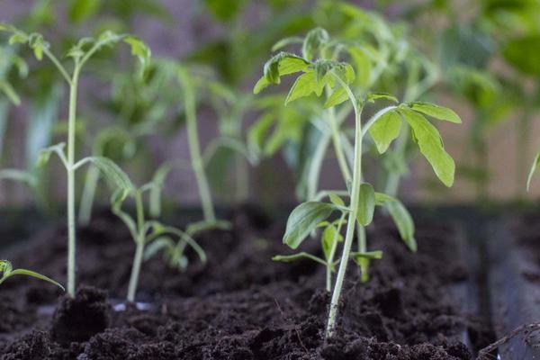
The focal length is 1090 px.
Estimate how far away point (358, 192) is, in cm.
40.9
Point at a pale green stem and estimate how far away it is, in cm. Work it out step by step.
Pixel: (351, 212)
Endpoints: (329, 337), (349, 88)
Size in the image = √((349 - 329)² + (337 - 88)²) = 250 px
Physical size ≈ 9.3 cm
Depth = focal length × physical size / size in the image = 1090 × 9.3 / 250 = 40.5 cm
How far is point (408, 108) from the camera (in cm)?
40.1
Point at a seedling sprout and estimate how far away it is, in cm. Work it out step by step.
Pixel: (381, 137)
Endpoints: (321, 29), (332, 334)
Size in the image = √((332 - 321)² + (334 - 29)²) = 305 px
Physical size ≈ 11.4 cm
Depth = focal length × physical size / size in the image = 1090 × 11.4 / 305 = 40.7 cm
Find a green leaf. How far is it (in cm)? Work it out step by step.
Pixel: (430, 146)
Endpoints: (409, 109), (453, 183)
Size in the image = √((453 - 409)² + (183 - 109)²) = 86 px
Physical size ≈ 3.2 cm
Depth = focal length × physical size / size in the image = 1090 × 3.2 / 86 = 40.6 cm
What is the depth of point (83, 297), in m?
0.481
